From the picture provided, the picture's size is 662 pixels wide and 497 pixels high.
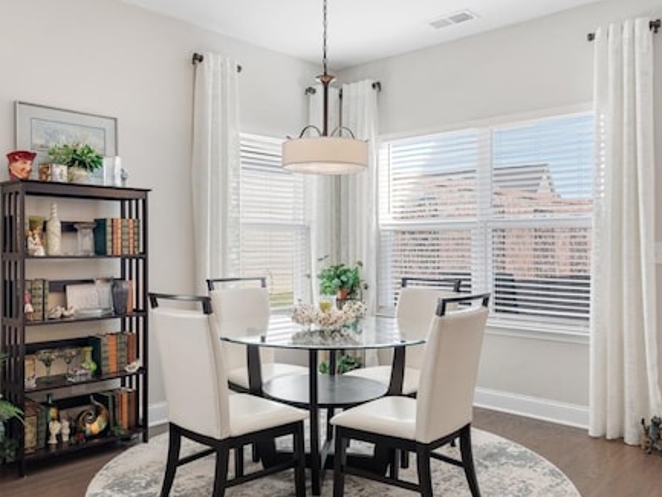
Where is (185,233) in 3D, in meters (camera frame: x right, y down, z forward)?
(-1.06, -0.11, 4.41)

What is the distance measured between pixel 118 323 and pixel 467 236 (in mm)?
2688

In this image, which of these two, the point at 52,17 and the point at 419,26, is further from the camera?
the point at 419,26

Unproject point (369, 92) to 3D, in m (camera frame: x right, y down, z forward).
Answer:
(0.32, -1.34, 5.24)

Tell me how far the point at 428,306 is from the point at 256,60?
100 inches

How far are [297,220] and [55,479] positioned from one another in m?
2.87

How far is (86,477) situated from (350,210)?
3034 mm

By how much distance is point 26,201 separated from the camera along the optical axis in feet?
11.5

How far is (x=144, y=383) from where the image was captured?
373cm

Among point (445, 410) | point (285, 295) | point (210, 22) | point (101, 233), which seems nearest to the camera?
point (445, 410)

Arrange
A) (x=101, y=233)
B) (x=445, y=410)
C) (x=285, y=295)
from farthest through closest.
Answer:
(x=285, y=295) > (x=101, y=233) > (x=445, y=410)

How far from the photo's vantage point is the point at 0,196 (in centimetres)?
344

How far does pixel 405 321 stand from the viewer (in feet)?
12.5

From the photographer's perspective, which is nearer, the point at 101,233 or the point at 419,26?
the point at 101,233

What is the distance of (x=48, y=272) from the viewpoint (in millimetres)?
3633

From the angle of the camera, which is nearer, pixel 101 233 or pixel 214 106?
pixel 101 233

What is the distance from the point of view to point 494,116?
4595 millimetres

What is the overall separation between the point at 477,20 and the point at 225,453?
3.46m

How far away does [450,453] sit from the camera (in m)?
3.59

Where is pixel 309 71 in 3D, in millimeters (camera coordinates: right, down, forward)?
(-193, -1574, 5414)

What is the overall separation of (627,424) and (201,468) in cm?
260

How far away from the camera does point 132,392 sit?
3.79m

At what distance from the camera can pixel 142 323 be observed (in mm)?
3878
